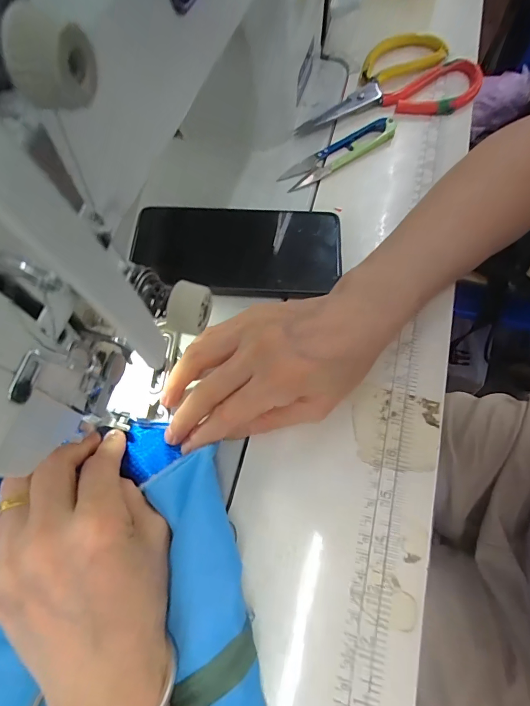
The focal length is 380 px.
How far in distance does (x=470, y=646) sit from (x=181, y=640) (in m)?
0.30

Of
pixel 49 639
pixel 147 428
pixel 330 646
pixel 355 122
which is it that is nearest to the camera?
pixel 49 639

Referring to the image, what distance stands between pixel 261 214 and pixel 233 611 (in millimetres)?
272

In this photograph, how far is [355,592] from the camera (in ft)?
0.71

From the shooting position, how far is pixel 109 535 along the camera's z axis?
17.0 centimetres

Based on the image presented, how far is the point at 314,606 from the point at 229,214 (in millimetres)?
280

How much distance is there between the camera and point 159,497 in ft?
0.70

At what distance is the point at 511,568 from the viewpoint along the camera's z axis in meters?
0.36

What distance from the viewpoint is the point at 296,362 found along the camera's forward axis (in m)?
0.21

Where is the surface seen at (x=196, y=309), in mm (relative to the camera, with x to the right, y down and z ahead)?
(-26, -17, 144)

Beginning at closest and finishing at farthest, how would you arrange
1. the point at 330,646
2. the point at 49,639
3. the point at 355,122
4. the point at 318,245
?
1. the point at 49,639
2. the point at 330,646
3. the point at 318,245
4. the point at 355,122

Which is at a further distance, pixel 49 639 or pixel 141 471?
pixel 141 471

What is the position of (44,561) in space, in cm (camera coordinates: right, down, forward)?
(-9.4, 8.9, 16.2)

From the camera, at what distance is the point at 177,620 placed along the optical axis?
0.20 metres

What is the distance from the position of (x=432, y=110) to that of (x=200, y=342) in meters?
0.34

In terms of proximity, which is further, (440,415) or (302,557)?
(440,415)

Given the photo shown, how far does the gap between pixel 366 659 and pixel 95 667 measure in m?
0.14

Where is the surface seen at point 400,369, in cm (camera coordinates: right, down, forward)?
(9.6, 1.2, 26.8)

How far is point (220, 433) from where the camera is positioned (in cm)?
22.8

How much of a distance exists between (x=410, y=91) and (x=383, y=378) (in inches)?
11.98

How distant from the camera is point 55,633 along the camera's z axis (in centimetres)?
16.4

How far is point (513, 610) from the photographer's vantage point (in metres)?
0.35
